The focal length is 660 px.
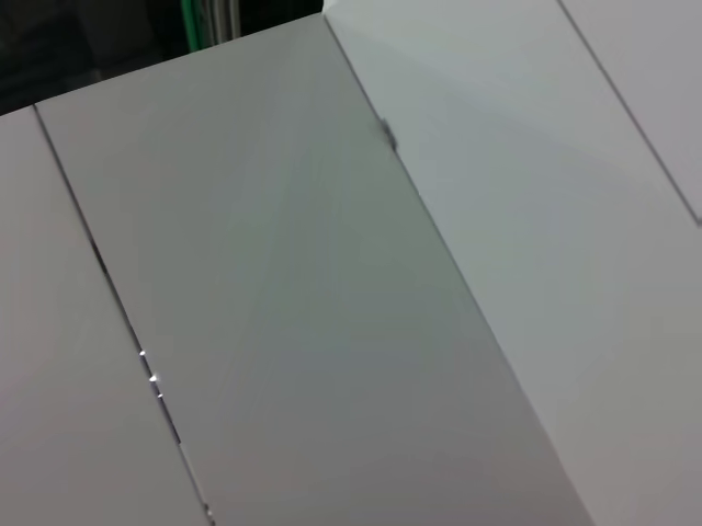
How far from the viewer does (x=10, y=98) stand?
10.689 ft

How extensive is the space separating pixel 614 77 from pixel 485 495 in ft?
1.642

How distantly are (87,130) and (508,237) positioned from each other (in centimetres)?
56.2

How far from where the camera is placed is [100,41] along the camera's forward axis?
301.4 cm

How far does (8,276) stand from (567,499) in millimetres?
728

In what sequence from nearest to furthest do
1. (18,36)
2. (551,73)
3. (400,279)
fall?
(551,73)
(400,279)
(18,36)

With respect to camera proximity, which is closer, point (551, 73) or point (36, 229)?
point (551, 73)

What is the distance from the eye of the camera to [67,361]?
78.5 centimetres

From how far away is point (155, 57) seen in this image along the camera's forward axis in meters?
3.196

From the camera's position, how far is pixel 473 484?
0.804 meters

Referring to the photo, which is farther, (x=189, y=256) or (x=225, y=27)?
(x=225, y=27)

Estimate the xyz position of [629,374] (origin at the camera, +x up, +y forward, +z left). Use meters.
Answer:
(-0.107, 0.657, -0.265)

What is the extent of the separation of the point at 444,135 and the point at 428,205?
12.7 cm

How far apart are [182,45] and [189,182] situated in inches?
100.45

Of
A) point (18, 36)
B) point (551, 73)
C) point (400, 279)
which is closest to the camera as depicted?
point (551, 73)

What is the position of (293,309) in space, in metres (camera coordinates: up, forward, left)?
(-0.057, 0.847, 0.083)

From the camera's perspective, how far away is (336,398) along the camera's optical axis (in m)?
0.817

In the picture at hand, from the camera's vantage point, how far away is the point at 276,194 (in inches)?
35.28

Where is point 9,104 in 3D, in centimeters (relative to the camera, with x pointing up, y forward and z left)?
(78.7, 328.9, 171.1)

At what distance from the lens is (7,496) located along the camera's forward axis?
728 mm

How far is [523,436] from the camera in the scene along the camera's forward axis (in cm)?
83.4

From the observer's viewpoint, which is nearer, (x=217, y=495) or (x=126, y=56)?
(x=217, y=495)

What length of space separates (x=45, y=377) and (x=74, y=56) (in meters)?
2.739
